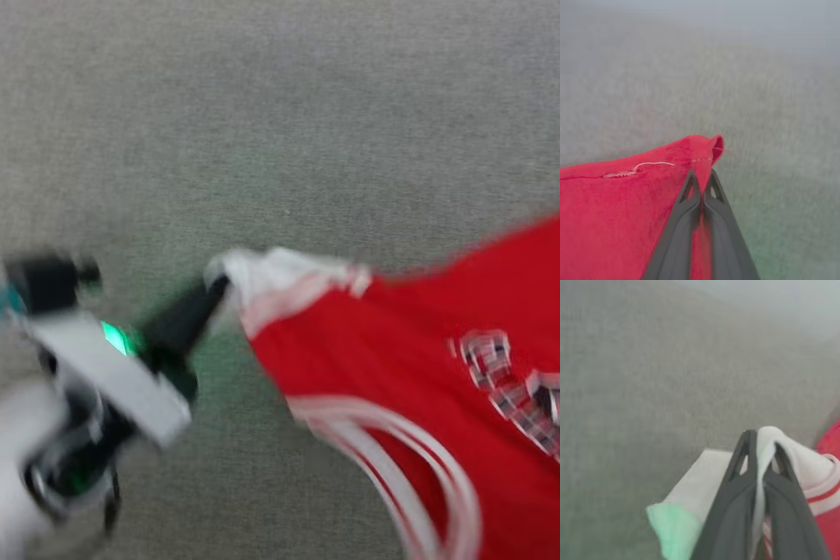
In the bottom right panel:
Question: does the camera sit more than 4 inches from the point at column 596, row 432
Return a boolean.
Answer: True

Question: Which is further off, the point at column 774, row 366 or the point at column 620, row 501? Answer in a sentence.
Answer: For the point at column 774, row 366 versus the point at column 620, row 501, the deeper object is the point at column 774, row 366.

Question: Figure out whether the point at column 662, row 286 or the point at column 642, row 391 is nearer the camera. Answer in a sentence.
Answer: Of the two, the point at column 642, row 391 and the point at column 662, row 286, the one nearest the camera is the point at column 642, row 391.

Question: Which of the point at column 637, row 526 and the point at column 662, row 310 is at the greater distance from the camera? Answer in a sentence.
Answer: Measured from the camera, the farther of the point at column 637, row 526 and the point at column 662, row 310 is the point at column 662, row 310.

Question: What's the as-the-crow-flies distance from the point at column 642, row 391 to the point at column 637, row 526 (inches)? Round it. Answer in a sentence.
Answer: The point at column 642, row 391 and the point at column 637, row 526 are 3 inches apart.

